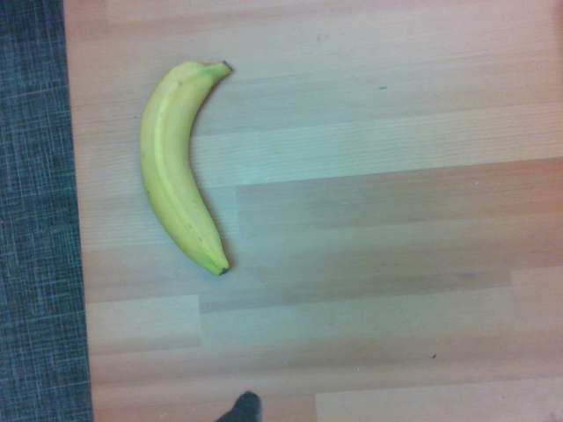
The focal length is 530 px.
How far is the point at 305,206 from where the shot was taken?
42.6 cm

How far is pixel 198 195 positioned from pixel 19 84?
66.9 cm

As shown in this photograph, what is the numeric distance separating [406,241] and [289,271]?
3.76 inches

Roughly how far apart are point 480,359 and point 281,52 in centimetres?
28.7

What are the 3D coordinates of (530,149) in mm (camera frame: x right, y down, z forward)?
(195, -48, 421)

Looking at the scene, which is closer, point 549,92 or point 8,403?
point 549,92

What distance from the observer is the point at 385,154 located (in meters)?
0.424

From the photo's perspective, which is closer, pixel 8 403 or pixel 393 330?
pixel 393 330

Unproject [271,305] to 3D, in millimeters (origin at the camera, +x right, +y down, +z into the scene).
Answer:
(-8, 75, 423)

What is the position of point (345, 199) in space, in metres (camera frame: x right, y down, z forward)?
(0.051, -0.010, 0.425)

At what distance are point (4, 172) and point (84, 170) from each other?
57.6 cm

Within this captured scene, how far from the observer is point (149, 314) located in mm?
427

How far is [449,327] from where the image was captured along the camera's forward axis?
1.368 feet

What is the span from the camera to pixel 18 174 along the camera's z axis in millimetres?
917

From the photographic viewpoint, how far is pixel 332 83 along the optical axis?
0.428m

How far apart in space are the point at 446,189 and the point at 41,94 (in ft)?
2.493

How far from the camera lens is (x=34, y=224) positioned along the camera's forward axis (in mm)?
913

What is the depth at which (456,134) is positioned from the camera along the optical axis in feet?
1.389

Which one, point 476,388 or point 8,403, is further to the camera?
point 8,403

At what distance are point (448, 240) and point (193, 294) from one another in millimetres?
206

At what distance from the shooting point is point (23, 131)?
92.0 centimetres
